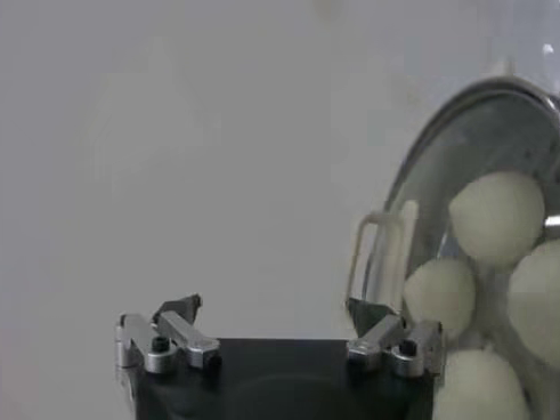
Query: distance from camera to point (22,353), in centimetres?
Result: I'd say 57.8 centimetres.
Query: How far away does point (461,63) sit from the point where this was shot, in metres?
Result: The camera is 0.700 metres from point (461,63).
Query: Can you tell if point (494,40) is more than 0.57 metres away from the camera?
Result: Yep
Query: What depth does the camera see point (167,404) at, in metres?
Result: 0.127 metres.
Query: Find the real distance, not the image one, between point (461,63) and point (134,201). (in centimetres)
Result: I get 63.5 centimetres.
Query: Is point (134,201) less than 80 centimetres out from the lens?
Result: Yep
